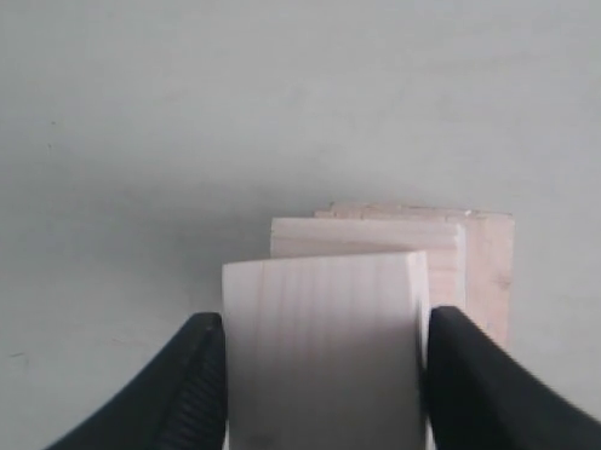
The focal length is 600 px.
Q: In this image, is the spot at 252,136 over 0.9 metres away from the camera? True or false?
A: False.
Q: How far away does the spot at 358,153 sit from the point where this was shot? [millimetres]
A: 345 millimetres.
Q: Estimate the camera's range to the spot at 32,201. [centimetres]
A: 40.5 centimetres.
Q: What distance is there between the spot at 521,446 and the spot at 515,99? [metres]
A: 0.283 metres.
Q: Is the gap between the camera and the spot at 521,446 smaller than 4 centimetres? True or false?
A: False.
